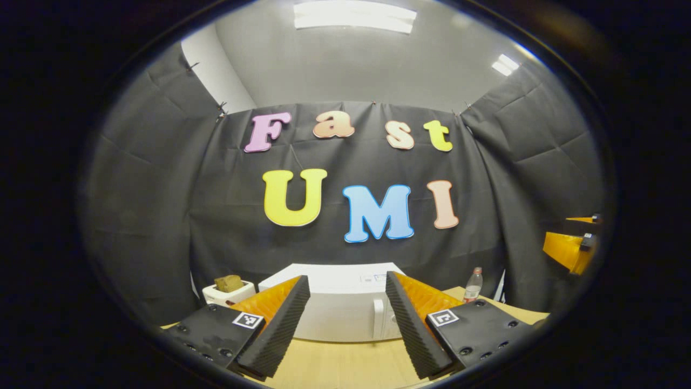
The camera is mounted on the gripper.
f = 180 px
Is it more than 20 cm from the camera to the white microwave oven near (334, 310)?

yes

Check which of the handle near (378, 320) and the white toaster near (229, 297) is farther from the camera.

the white toaster

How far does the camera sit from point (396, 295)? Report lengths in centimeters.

10.6 cm

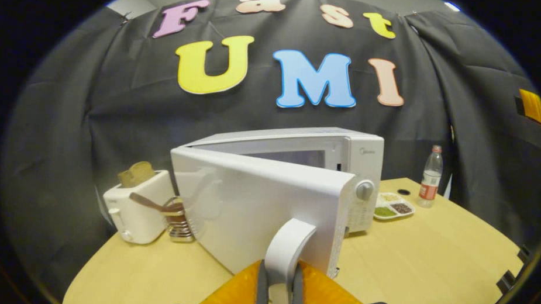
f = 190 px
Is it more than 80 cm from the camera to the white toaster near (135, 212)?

no

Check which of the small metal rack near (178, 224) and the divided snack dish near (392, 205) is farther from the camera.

the divided snack dish

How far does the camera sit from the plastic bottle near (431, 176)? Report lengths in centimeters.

44.6 cm

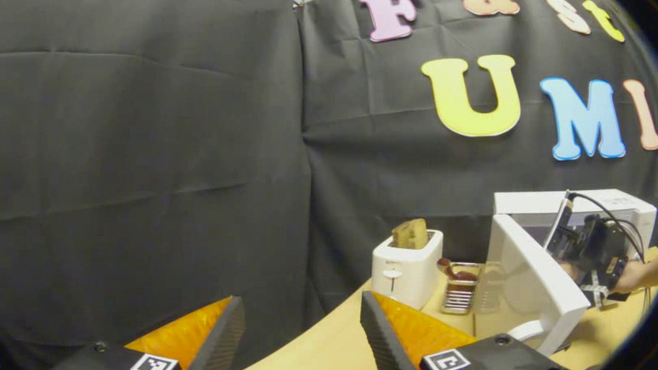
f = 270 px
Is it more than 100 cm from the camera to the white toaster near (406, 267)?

no

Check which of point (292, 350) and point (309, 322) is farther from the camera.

point (309, 322)

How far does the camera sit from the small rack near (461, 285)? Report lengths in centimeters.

50.2 cm

